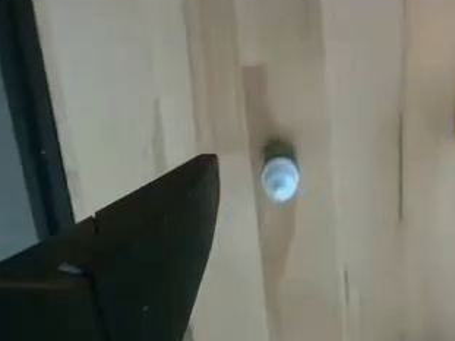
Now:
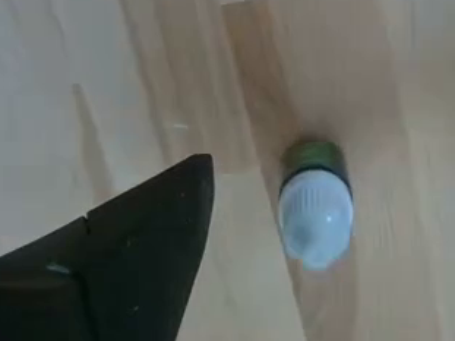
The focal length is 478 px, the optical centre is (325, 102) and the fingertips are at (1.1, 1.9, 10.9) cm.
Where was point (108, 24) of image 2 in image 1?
[180, 69]
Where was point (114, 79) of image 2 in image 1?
[177, 100]
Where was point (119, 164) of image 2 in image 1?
[171, 148]
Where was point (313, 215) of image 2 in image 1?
[282, 175]
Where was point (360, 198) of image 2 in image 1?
[303, 173]
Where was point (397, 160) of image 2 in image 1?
[324, 156]
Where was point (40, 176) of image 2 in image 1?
[125, 151]
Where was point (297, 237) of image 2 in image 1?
[273, 186]
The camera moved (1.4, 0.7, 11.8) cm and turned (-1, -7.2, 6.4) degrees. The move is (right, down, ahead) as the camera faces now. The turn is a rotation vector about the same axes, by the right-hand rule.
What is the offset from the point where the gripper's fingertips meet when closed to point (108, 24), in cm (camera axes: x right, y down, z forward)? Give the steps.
Same point in image 1: (180, 69)
Lens distortion: small
Without the rotation = (180, 69) rotated by (1, 7.2, -6.4) degrees = (240, 74)
Parallax in x = 240 − 108 = 132 px
Pixels from centre = 240 − 325 = -85 px
Depth = (focal length × move right − pixels from centre × move ahead) ÷ parallax = (478 × 1.4 − (-85) × 11.8) ÷ 132 = (669.2 − (-1003)) ÷ 132 = 1672.2 ÷ 132 = 12.7 cm
Right of the camera = (x − centre x) × depth ÷ focal length = (108 − 325) × 12.7 ÷ 478 = -5.8 cm
Down from the camera = (y − centre y) × depth ÷ focal length = (24 − 102) × 12.7 ÷ 478 = -2.1 cm
From the fingertips = (right, down, depth) − fingertips = (-5.8, -2.1, 12.7) − (1.1, 1.9, 10.9) = (-6.9, -4.0, 1.8) cm
Between the fingers? no
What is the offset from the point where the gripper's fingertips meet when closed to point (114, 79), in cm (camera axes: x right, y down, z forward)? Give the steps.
Same point in image 1: (177, 100)
Lens distortion: small
Without the rotation = (177, 100) rotated by (1, 7.2, -6.4) degrees = (241, 105)
Parallax in x = 241 − 114 = 127 px
Pixels from centre = 241 − 325 = -84 px
Depth = (focal length × move right − pixels from centre × move ahead) ÷ parallax = (478 × 1.4 − (-84) × 11.8) ÷ 127 = (669.2 − (-991.2)) ÷ 127 = 1660.4 ÷ 127 = 13.1 cm
Right of the camera = (x − centre x) × depth ÷ focal length = (114 − 325) × 13.1 ÷ 478 = -5.8 cm
Down from the camera = (y − centre y) × depth ÷ focal length = (79 − 102) × 13.1 ÷ 478 = -0.6 cm
From the fingertips = (right, down, depth) − fingertips = (-5.8, -0.6, 13.1) − (1.1, 1.9, 10.9) = (-6.9, -2.5, 2.2) cm
Between the fingers? no
